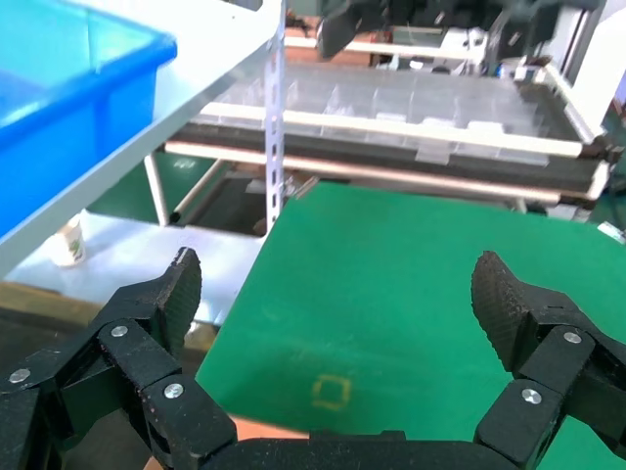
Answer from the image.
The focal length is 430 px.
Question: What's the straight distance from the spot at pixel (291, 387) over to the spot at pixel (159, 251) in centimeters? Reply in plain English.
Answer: The straight-line distance between the spot at pixel (291, 387) and the spot at pixel (159, 251) is 46.0cm.

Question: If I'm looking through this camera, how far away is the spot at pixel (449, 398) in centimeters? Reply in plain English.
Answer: From the lens, the spot at pixel (449, 398) is about 45.4cm away.

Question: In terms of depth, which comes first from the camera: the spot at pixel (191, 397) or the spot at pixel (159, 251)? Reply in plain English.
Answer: Of the spot at pixel (159, 251) and the spot at pixel (191, 397), the one nearer the lens is the spot at pixel (191, 397).

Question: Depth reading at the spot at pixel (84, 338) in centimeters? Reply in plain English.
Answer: Measured from the camera, the spot at pixel (84, 338) is 10.6cm away.

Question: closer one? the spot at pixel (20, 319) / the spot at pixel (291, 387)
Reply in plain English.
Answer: Comparing how far the spot at pixel (20, 319) and the spot at pixel (291, 387) are from the camera, the nearer is the spot at pixel (291, 387).

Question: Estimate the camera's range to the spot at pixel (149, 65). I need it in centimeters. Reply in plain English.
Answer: The spot at pixel (149, 65) lies at roughly 28.3cm from the camera.

